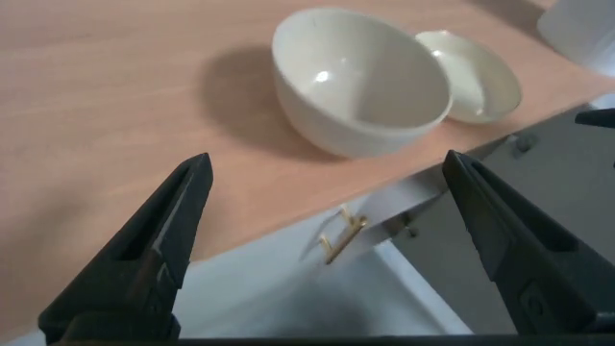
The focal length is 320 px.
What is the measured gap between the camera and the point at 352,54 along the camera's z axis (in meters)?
0.30

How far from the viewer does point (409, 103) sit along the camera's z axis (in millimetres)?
279

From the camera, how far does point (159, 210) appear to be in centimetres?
9.7

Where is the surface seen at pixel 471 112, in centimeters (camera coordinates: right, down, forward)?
(18.1, -7.1, 33.9)

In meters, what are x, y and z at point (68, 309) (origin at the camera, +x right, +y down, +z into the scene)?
(-0.050, 0.028, 0.066)

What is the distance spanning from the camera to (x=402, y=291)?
1029 millimetres

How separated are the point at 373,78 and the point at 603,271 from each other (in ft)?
0.86

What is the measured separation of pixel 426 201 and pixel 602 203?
34.0 centimetres

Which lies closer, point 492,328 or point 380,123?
point 380,123

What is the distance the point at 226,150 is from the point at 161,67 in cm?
10.5

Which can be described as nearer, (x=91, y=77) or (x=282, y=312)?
(x=91, y=77)

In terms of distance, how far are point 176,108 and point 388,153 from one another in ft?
0.55

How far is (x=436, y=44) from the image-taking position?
38.8 cm

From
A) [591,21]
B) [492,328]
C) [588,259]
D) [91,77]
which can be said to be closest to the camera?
[588,259]

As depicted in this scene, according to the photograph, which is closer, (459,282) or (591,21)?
(591,21)

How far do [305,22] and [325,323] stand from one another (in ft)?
2.85

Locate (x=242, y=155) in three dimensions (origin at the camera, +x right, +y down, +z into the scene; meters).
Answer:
(-0.047, -0.017, 0.235)

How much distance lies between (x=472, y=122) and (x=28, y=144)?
0.38m

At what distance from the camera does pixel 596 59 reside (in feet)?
1.52

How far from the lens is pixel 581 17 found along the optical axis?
0.46 m

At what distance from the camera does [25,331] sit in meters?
0.15

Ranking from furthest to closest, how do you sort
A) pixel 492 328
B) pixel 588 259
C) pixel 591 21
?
pixel 492 328
pixel 591 21
pixel 588 259

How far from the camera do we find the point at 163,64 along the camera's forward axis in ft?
0.89
